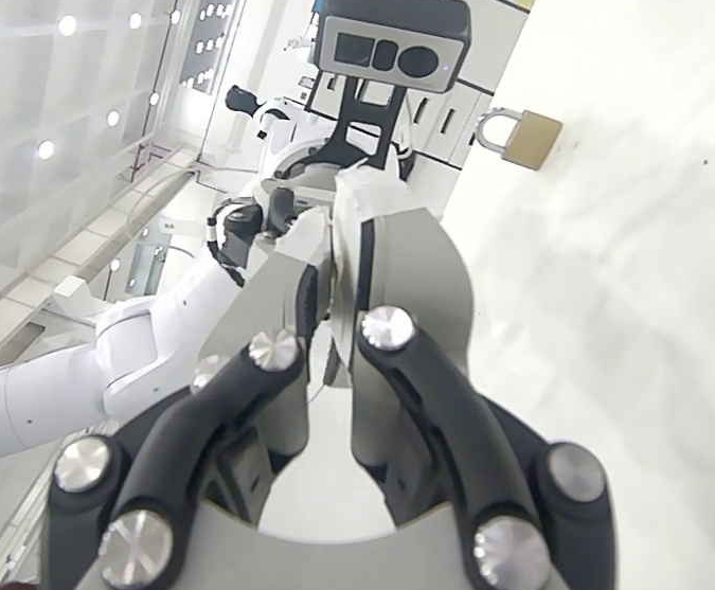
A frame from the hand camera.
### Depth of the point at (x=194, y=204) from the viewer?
approximately 6.177m

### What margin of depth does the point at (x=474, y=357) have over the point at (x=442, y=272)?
approximately 0.365m

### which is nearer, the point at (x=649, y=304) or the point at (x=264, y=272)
the point at (x=264, y=272)

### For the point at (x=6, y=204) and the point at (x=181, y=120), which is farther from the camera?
the point at (x=181, y=120)

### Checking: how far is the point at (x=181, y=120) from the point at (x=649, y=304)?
approximately 6.776m

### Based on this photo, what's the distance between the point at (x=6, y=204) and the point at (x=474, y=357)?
approximately 5.433m

